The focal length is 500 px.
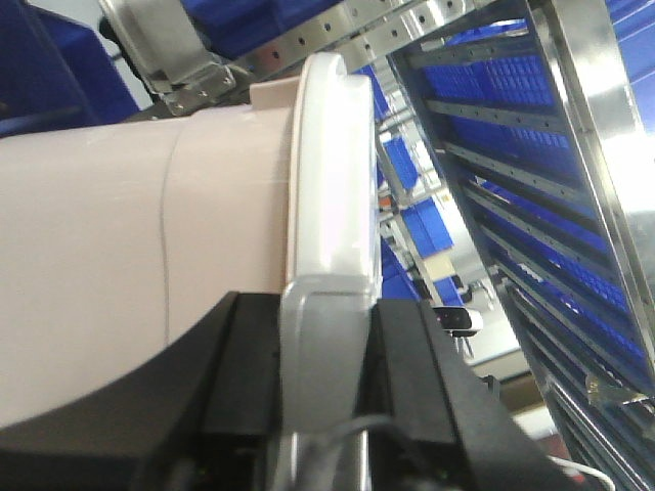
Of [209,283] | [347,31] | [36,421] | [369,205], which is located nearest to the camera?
[36,421]

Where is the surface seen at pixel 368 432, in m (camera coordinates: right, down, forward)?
(0.009, 0.037, 0.088)

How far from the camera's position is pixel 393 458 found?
0.078 metres

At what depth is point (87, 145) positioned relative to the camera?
0.542 ft

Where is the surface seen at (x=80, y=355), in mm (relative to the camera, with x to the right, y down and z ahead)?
(-68, 39, 146)

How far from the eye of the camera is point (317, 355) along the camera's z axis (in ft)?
0.320

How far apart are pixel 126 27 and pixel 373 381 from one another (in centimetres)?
67.5

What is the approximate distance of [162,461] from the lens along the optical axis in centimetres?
5.7

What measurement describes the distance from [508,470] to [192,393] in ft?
0.140

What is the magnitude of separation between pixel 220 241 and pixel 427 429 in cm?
8.5

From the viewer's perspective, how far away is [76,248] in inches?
5.90

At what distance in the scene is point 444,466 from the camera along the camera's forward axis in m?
0.068

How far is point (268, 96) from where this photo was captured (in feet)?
0.512

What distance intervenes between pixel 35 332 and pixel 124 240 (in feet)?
0.118

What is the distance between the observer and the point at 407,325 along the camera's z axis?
0.098 m

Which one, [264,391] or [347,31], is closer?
[264,391]

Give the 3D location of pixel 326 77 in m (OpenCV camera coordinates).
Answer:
(0.003, -0.039, 0.136)

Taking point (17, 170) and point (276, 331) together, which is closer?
point (276, 331)

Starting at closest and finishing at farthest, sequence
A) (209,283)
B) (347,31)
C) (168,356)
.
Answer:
(168,356), (209,283), (347,31)

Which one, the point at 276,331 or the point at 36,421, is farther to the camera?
the point at 276,331

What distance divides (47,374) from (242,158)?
0.084m

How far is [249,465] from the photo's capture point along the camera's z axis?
7.3 cm
